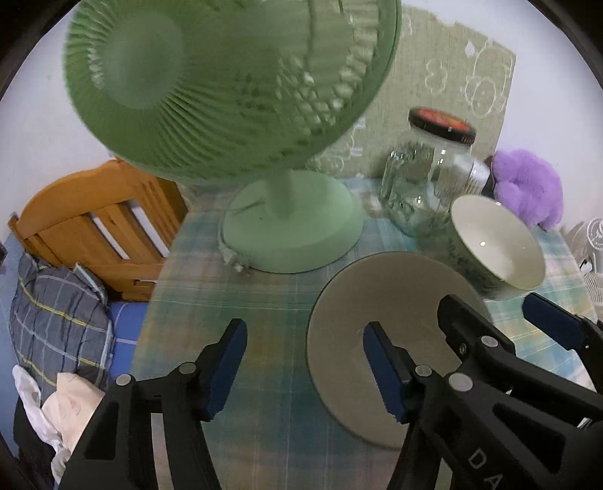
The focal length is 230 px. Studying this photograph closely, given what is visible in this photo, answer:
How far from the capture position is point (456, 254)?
17.5 cm

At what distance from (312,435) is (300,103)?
20.7cm

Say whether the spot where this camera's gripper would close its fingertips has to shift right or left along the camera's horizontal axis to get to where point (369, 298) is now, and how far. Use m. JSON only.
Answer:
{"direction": "right", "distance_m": 0.045}

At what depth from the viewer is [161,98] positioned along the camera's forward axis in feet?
0.22

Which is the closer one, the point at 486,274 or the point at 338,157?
the point at 486,274

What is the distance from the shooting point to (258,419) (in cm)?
14.8

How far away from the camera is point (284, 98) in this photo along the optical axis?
0.261 feet

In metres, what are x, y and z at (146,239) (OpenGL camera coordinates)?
(-0.355, 0.052, -0.435)

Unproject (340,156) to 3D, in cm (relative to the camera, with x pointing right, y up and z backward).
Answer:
(5.4, 15.7, -31.4)

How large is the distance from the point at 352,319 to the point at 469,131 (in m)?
0.20

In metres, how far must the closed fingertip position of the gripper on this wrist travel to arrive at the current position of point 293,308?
0.08

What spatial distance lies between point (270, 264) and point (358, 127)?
0.727 feet

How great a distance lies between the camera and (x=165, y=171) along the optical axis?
0.378 feet

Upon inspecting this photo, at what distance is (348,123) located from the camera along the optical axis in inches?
4.14

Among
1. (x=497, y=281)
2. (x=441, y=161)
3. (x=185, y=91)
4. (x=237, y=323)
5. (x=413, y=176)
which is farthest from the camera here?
(x=413, y=176)

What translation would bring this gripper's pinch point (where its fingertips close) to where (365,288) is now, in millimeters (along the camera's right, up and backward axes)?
(41, 18, -19)

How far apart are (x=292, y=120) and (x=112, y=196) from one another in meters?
0.42

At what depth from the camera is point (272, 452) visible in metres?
0.13

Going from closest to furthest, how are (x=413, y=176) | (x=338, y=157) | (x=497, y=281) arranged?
(x=497, y=281), (x=413, y=176), (x=338, y=157)

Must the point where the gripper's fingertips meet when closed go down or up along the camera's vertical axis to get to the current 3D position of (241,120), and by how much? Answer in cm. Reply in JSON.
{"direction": "up", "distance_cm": 9.8}

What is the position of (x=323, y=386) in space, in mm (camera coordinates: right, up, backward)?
(10, -63, -105)

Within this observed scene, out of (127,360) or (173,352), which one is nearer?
(173,352)

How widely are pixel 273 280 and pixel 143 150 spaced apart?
0.545 ft

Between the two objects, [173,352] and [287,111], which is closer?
[287,111]

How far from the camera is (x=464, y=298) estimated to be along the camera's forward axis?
130 millimetres

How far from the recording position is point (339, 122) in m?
0.10

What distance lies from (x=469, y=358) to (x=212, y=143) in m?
0.14
